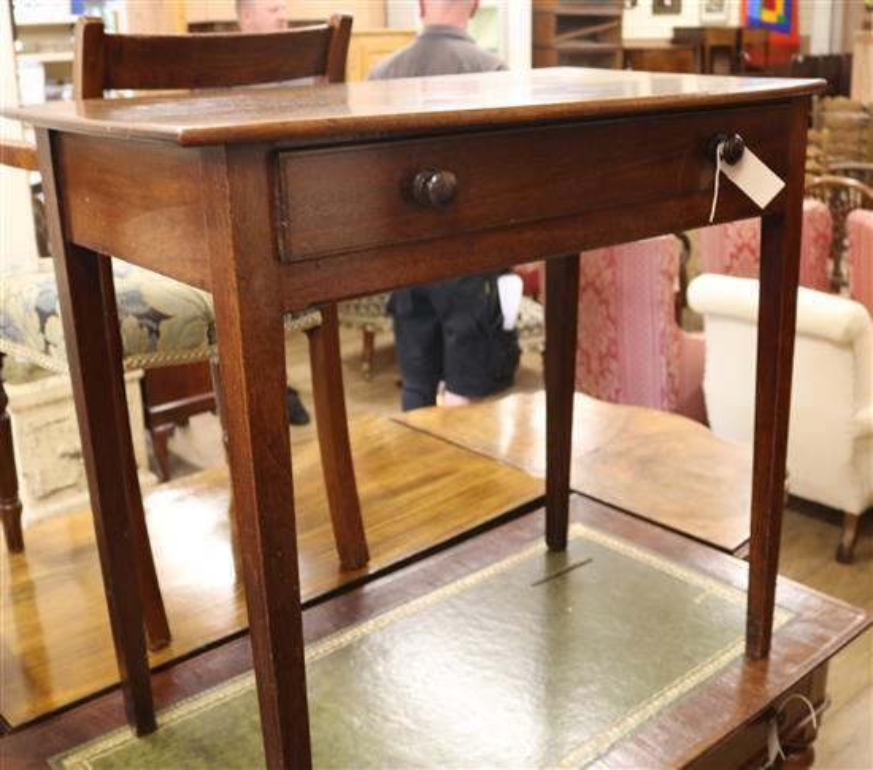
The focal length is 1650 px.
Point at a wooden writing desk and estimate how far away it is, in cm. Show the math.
Location: (372, 234)
Edge pixels: (73, 361), (803, 151)
Apparent span = √((803 − 73)² + (361 − 151)²) = 760 px
Actual span ≈ 74.0 cm
Depth = focal length × actual span ÷ apparent span = 1650 × 74.0 ÷ 760 = 160.7 cm
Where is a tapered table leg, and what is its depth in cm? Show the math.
Location: (105, 440)
Edge pixels: (43, 130), (148, 731)
Apparent span = √((148 − 43)² + (731 − 130)²) = 610 px
Actual span ≈ 67.4 cm
Depth = focal length × actual span ÷ apparent span = 1650 × 67.4 ÷ 610 = 182.3 cm
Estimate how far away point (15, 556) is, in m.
2.371
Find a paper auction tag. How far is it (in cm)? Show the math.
Location: (753, 178)
Edge pixels: (723, 161), (775, 196)
Apparent span = √((775 − 723)² + (196 − 161)²) = 63 px
Actual span ≈ 7.0 cm
Depth = focal length × actual span ÷ apparent span = 1650 × 7.0 ÷ 63 = 183.3 cm
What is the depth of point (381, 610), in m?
2.202
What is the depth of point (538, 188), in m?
1.651
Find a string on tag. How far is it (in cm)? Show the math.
Location: (718, 177)
Edge pixels: (711, 223), (721, 142)
Apparent span = √((721 − 711)² + (223 − 142)²) = 82 px
Actual span ≈ 8.8 cm
Depth = focal length × actual span ÷ apparent span = 1650 × 8.8 ÷ 82 = 177.1 cm
